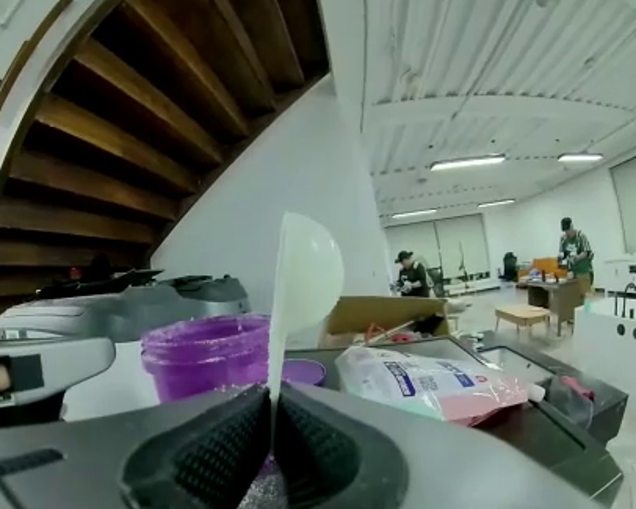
<question>Estimate depth: the point at (185, 248).</question>
<answer>159 centimetres</answer>
<question>Estimate depth: the point at (93, 290).</question>
<answer>46 centimetres</answer>
<question>How far apart, point to point, are the point at (364, 93) and the point at (93, 290)?</question>
<answer>208 centimetres</answer>
<question>Need depth of the point at (357, 75) from the camera.</question>
<answer>149 centimetres</answer>
<question>Which of the point at (343, 179) and the point at (75, 379) is the camera farther from?</question>
<answer>the point at (343, 179)</answer>
